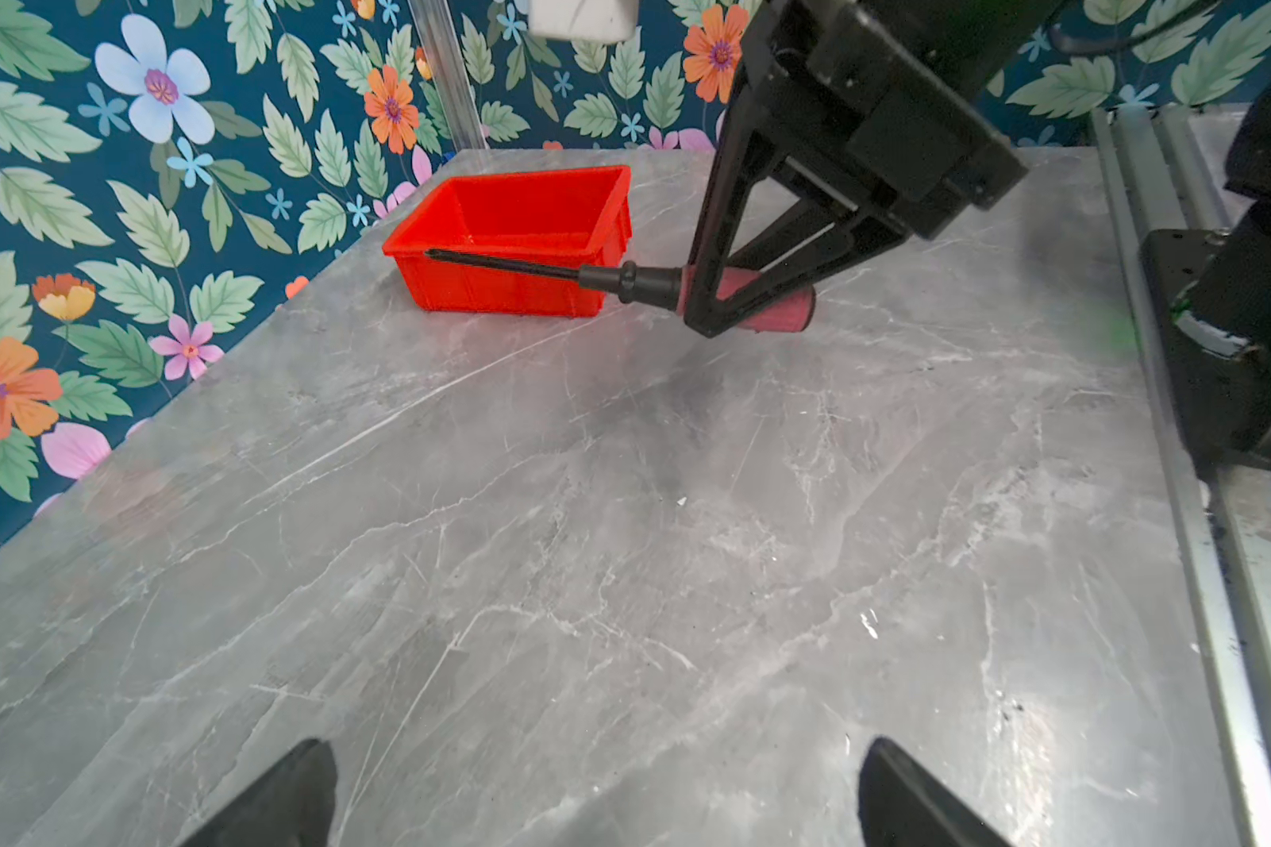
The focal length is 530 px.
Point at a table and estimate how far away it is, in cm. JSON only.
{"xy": [611, 561], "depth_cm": 30.5}
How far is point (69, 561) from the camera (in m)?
0.377
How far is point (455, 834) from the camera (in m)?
0.233
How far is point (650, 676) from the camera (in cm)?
26.1
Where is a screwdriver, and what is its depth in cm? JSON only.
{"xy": [627, 283], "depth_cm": 23.0}
